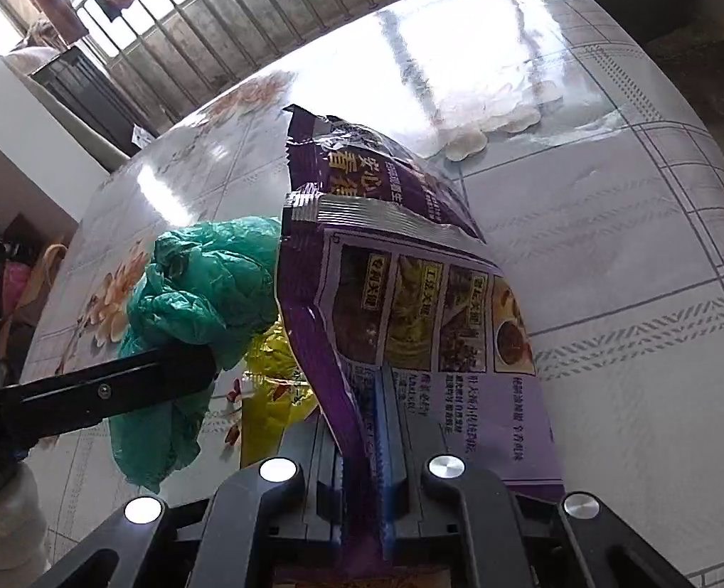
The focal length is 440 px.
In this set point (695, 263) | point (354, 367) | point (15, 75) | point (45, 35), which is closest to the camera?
point (354, 367)

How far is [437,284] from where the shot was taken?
0.126 meters

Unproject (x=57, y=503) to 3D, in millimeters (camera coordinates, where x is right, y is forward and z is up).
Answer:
(-225, 240, -159)

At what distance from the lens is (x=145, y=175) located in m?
0.505

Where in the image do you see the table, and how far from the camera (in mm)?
(646, 250), 150 mm

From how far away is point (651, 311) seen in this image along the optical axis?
13.8 centimetres

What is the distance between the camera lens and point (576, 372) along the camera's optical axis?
142 millimetres

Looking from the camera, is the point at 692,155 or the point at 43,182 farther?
the point at 43,182

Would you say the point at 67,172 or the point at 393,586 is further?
the point at 67,172

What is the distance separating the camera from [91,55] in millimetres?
1501

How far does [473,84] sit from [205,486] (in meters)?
0.296

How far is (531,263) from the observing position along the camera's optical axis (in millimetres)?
177

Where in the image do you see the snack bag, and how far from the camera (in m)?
[405,307], 0.119 m

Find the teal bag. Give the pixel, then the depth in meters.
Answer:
(191,307), 0.138 meters

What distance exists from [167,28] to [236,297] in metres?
2.564

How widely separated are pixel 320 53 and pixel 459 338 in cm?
42.6

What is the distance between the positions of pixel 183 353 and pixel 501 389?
104 mm

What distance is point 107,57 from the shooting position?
200.8cm

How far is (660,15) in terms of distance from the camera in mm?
813

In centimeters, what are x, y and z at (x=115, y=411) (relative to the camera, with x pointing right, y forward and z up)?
(-8.0, 12.3, -3.9)
